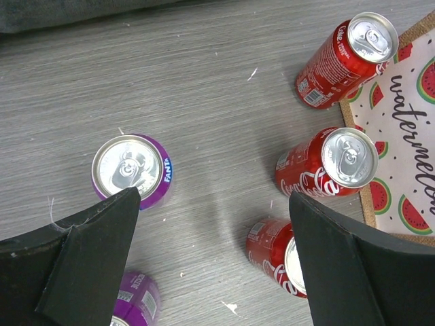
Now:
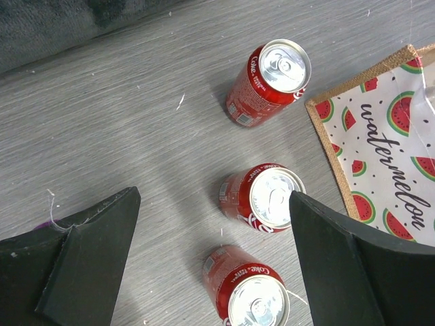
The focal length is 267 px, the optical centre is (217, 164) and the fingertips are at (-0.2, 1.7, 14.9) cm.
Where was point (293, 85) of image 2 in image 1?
[378, 56]
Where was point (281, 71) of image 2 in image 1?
[368, 41]
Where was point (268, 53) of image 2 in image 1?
[356, 24]
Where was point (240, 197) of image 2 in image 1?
[309, 154]
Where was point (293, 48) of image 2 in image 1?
[380, 23]
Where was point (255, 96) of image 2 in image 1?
[335, 66]
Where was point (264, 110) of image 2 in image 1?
[340, 83]
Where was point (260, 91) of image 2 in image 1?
[343, 59]
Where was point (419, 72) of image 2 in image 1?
out of view
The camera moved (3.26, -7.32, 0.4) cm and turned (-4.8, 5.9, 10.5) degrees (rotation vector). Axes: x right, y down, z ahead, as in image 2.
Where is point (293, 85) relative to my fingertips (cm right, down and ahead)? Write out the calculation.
Same point in image 1: (378, 56)
Lens distortion: small
Corrected for the turn = (378, 56) rotated by (4.8, -5.9, -10.5) degrees = (325, 10)
Shift in y = 10 − 85 = -75 px
Pixels from centre = 10 − 164 = -154 px
Depth = (focal length × move down − pixels from centre × move ahead) ÷ shift = (267 × (-7.32) − (-154) × 0.4) ÷ (-75) = (-1954.44 − (-61.6)) ÷ (-75) = -1892.84 ÷ (-75) = 25.2 cm
Right of the camera = (x − centre x) × depth ÷ focal length = (293 − 217) × 25.2 ÷ 267 = 7.2 cm
Down from the camera = (y − centre y) × depth ÷ focal length = (85 − 164) × 25.2 ÷ 267 = -7.5 cm
Offset = (right, down, depth) − fingertips = (7.2, -7.5, 25.2) − (-0.2, 1.7, 14.9) = (7.4, -9.2, 10.3) cm
Would closing now pinch that exact spot? no
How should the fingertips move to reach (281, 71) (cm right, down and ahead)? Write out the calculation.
Same point in image 1: (368, 41)
Lens distortion: small
Corrected for the turn = (368, 41) rotated by (4.8, -5.9, -10.5) degrees = (313, -4)
Shift in y = -4 − 71 = -75 px
Pixels from centre = -4 − 164 = -168 px
Depth = (focal length × move down − pixels from centre × move ahead) ÷ shift = (267 × (-7.32) − (-168) × 0.4) ÷ (-75) = (-1954.44 − (-67.2)) ÷ (-75) = -1887.24 ÷ (-75) = 25.2 cm
Right of the camera = (x − centre x) × depth ÷ focal length = (281 − 217) × 25.2 ÷ 267 = 6.0 cm
Down from the camera = (y − centre y) × depth ÷ focal length = (71 − 164) × 25.2 ÷ 267 = -8.8 cm
Offset = (right, down, depth) − fingertips = (6.0, -8.8, 25.2) − (-0.2, 1.7, 14.9) = (6.2, -10.5, 10.3) cm
Would closing now pinch that exact spot? no
